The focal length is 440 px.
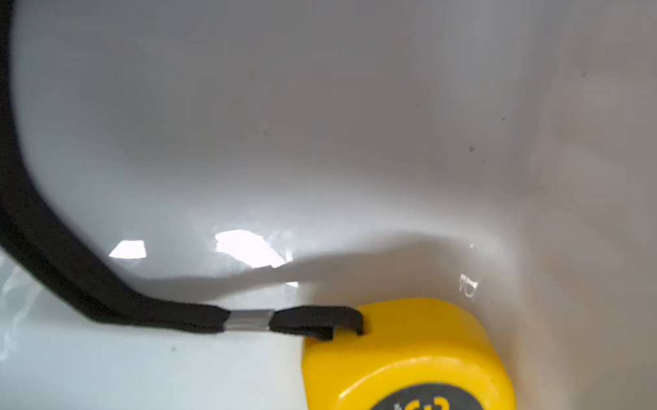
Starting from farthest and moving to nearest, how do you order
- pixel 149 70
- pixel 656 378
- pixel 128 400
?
pixel 128 400 → pixel 149 70 → pixel 656 378

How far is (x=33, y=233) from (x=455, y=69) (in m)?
0.099

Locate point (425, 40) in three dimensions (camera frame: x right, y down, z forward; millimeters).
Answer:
(22, -34, 98)

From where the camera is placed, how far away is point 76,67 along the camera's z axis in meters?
0.095

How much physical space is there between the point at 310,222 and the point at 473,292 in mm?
53

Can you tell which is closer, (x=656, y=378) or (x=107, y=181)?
(x=656, y=378)

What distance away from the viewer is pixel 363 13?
0.314 feet

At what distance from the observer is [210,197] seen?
0.107m

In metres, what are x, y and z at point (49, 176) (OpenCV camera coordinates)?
(-0.057, -0.005, 0.102)

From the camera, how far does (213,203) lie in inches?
4.25

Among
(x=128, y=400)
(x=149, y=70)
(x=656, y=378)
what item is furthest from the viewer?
(x=128, y=400)

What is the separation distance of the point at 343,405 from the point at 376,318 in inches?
0.82

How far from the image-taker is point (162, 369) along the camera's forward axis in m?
0.124

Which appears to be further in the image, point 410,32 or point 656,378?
point 410,32

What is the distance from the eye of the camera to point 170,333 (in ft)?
0.394

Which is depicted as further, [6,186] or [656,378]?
[6,186]

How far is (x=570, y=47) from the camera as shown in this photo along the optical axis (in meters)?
0.100

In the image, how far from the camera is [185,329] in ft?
0.377

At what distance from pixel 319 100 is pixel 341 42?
1.3 cm

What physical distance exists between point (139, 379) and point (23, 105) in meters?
0.069

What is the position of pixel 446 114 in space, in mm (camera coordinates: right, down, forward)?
(29, -20, 105)

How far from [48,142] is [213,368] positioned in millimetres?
65

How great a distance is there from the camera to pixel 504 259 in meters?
0.121
